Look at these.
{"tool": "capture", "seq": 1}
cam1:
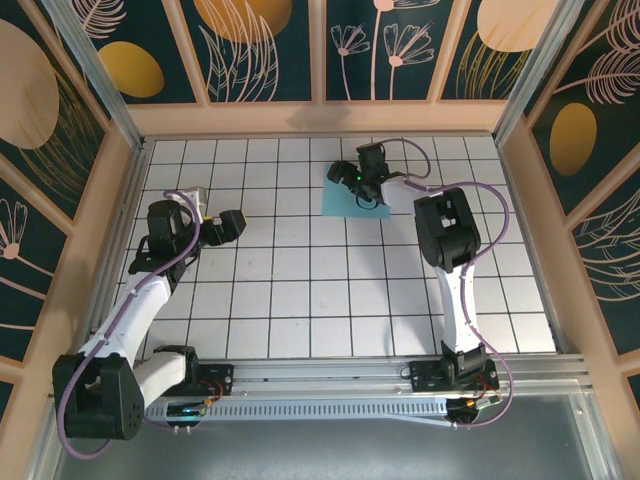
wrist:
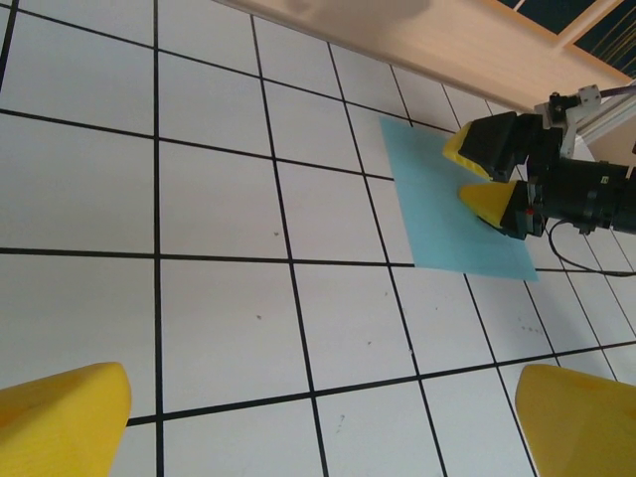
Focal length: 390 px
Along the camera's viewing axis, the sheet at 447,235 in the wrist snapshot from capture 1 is 42 centimetres out.
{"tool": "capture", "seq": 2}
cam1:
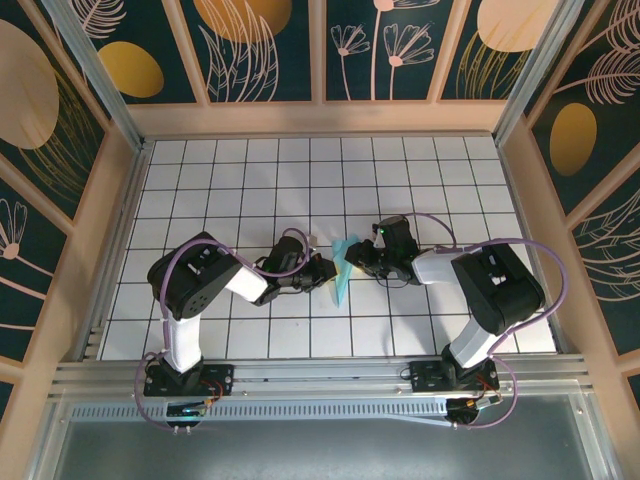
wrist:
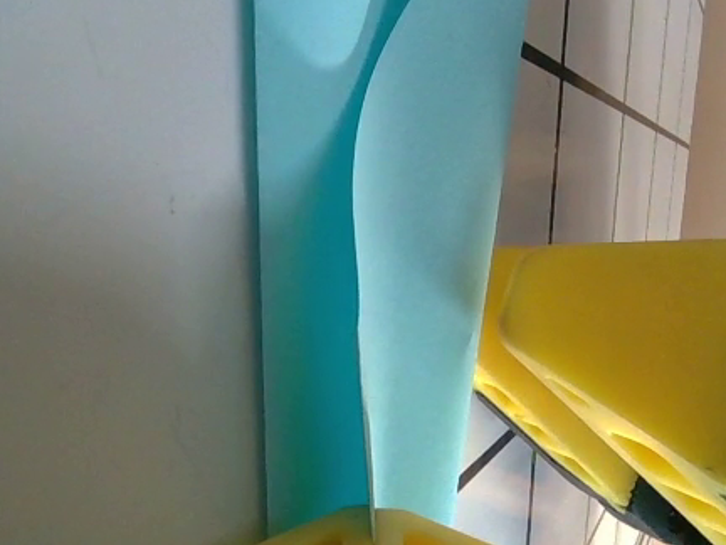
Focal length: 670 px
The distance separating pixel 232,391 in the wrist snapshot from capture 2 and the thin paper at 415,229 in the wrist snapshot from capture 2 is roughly 4 centimetres.
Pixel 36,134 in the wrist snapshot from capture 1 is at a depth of 26 centimetres.
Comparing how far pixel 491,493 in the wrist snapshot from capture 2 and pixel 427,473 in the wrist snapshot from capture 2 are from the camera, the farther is pixel 491,493 in the wrist snapshot from capture 2.
